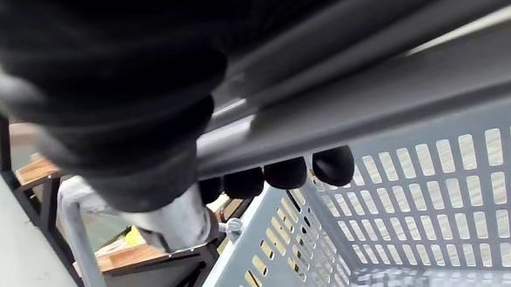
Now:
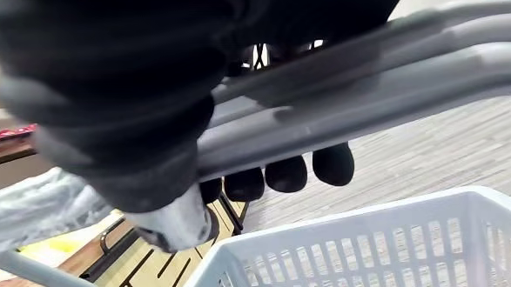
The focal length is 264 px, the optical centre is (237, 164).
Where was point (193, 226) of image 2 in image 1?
on the gripper
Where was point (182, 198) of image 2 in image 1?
on the gripper
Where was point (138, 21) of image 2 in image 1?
on the gripper
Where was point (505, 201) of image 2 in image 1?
out of view
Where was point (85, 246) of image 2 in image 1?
hidden
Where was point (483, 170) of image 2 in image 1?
out of view
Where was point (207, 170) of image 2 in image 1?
on the gripper
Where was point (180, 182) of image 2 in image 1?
on the gripper
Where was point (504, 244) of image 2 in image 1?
out of view
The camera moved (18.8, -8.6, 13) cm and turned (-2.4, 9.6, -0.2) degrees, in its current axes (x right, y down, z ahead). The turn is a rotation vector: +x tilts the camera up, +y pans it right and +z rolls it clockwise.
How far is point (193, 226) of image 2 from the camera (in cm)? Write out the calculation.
Same point in image 1: it moves with the camera, so can't triangulate
Depth by eye: about 8.6 cm
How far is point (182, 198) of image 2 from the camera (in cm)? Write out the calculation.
Same point in image 1: it moves with the camera, so can't triangulate
Depth by eye: about 7.8 cm
